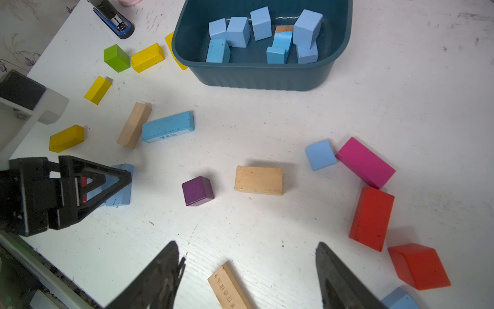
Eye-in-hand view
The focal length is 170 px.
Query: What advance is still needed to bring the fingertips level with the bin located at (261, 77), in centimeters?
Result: That'd be 20 cm.
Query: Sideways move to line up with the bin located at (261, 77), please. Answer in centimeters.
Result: My estimate is 2 cm to the right.
